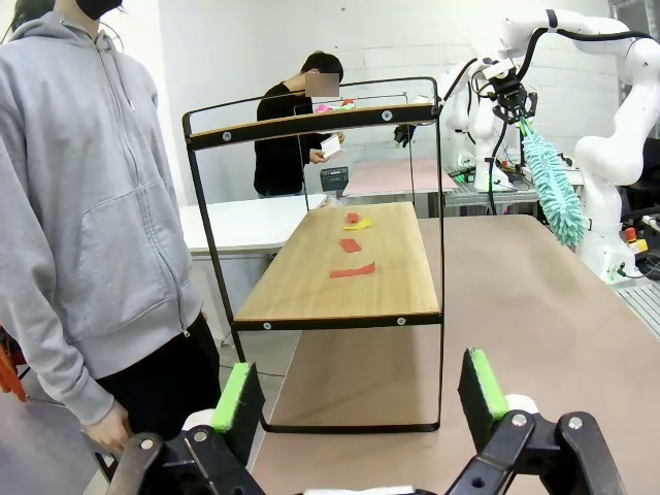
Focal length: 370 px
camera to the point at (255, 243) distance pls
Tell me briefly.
Somewhere near 42.4 inches.
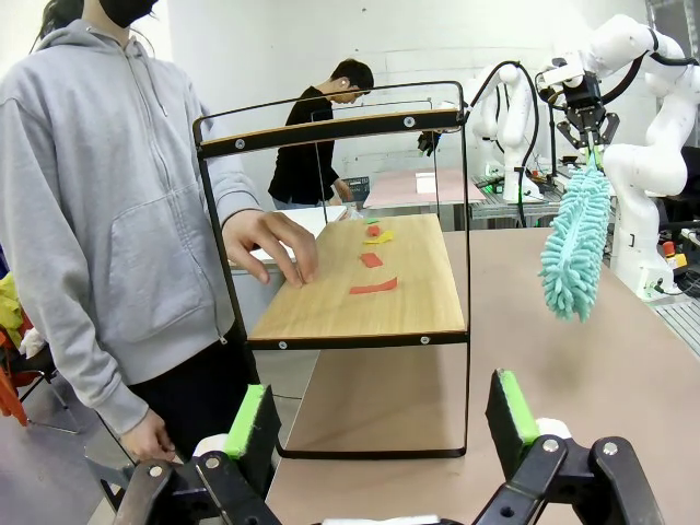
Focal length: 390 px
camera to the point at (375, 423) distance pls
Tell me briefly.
Somewhere near 17.9 inches.
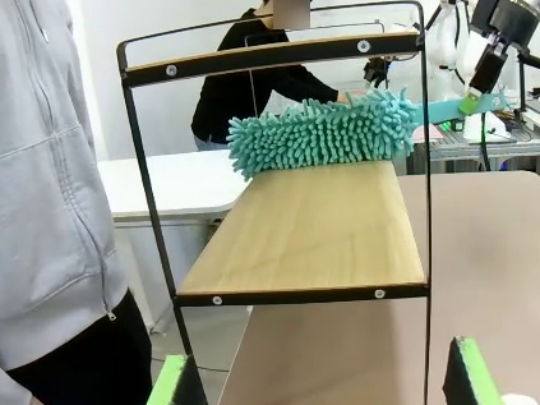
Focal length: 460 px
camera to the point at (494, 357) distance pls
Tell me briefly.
Somewhere near 17.6 inches.
